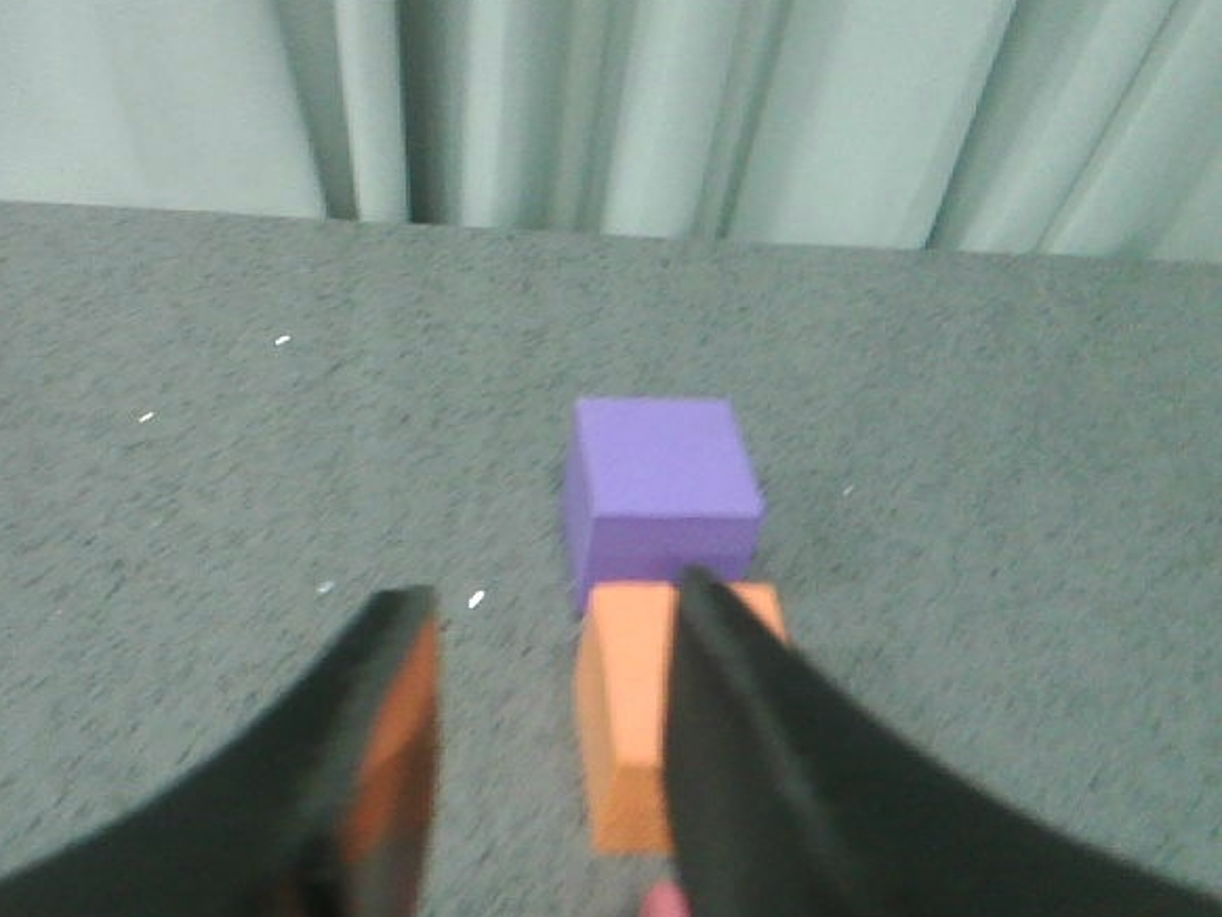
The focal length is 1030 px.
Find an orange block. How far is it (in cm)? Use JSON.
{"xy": [629, 615], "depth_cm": 32.4}
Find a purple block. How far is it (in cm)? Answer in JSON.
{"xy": [663, 499], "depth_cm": 36.2}
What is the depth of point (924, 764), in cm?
7.8
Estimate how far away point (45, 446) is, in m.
0.433
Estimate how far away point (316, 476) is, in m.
0.434
